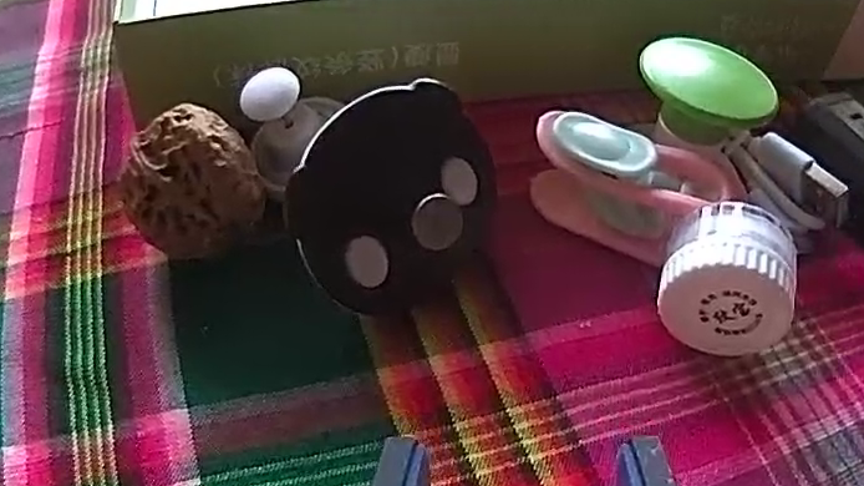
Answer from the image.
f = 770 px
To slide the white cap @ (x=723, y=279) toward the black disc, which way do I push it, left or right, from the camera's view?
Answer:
Left.
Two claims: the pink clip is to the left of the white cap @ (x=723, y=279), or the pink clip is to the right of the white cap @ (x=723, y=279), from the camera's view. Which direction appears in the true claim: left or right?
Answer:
Left.
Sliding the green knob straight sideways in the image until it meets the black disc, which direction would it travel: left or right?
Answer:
Left.
